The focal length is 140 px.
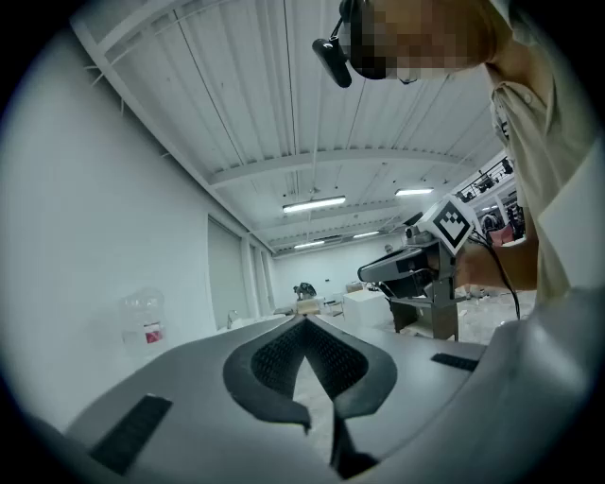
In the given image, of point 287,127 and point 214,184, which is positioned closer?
point 287,127

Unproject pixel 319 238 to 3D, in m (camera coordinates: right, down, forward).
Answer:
(0.525, -0.155, 4.620)

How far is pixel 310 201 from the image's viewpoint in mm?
2530

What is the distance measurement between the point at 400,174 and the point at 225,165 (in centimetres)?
331.5

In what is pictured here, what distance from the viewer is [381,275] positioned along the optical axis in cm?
18.8

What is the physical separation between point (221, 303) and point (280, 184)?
2.218 meters

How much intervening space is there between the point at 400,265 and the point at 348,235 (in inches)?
184.95

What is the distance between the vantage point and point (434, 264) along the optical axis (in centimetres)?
15.0

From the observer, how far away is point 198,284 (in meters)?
1.420

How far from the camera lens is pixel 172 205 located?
1182 millimetres

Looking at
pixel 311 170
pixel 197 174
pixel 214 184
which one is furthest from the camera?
pixel 311 170

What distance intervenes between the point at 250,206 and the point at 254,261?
180.6 cm

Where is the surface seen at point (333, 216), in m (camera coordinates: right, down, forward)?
(0.797, -0.699, 3.673)

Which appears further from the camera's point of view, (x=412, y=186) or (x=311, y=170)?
(x=412, y=186)

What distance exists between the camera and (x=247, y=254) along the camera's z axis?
3.338 metres

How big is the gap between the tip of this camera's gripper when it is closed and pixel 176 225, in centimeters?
175.9

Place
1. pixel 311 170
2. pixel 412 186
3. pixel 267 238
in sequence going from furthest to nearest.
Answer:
1. pixel 267 238
2. pixel 412 186
3. pixel 311 170

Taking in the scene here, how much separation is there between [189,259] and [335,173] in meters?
2.522

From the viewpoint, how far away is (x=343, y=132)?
1534 millimetres

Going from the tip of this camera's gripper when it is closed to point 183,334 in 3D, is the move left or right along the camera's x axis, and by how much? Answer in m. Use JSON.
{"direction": "left", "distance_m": 1.120}

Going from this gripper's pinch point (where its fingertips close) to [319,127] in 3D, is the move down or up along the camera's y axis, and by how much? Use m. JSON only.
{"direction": "up", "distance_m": 1.447}

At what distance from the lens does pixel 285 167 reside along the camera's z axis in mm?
1742

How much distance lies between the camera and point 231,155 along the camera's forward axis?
155.0cm

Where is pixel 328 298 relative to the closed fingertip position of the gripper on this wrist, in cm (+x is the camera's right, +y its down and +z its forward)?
(85.5, 180.1, 449.4)

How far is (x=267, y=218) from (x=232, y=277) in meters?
1.677

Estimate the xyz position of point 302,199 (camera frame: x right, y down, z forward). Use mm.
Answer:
(1, -952, 3035)
